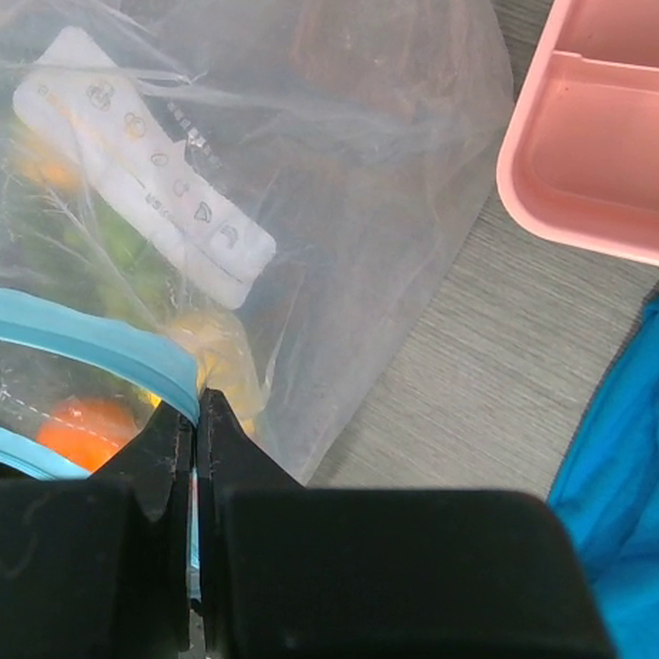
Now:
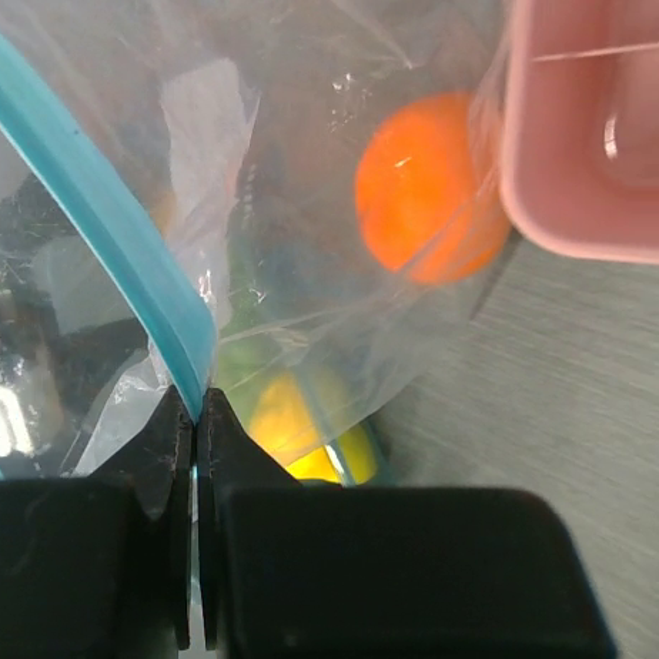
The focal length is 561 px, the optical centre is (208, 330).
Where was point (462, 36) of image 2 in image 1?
[430, 25]
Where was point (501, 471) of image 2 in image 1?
[378, 436]
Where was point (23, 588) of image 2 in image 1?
on the gripper
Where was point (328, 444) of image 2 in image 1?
hidden
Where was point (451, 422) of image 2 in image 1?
[341, 389]
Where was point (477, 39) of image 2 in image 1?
[442, 32]
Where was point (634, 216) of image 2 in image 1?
[570, 216]
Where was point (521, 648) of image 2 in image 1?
on the gripper
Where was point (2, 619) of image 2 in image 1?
on the gripper
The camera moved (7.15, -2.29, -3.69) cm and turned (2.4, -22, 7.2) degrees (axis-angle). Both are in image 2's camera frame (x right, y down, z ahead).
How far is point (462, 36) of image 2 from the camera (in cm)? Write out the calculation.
Match in image 1: (430, 25)
Lens distortion: small
Without the rotation = (430, 25) rotated by (-2.4, 22, -7.2) degrees = (675, -65)
Parallax in x = 675 − 462 = 213 px
Pixels from centre = 675 − 208 = 467 px
Depth = (focal length × move right − pixels from centre × move ahead) ÷ parallax = (561 × 7.15 − 467 × (-3.69)) ÷ 213 = (4011.15 − (-1723.23)) ÷ 213 = 5734.38 ÷ 213 = 26.9 cm
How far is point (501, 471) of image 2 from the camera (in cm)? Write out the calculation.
Match in image 1: (378, 436)
Lens distortion: small
Without the rotation = (378, 436) rotated by (-2.4, 22, -7.2) degrees = (681, 445)
Parallax in x = 681 − 501 = 180 px
Pixels from centre = 681 − 208 = 473 px
Depth = (focal length × move right − pixels from centre × move ahead) ÷ parallax = (561 × 7.15 − 473 × (-3.69)) ÷ 180 = (4011.15 − (-1745.37)) ÷ 180 = 5756.52 ÷ 180 = 32.0 cm
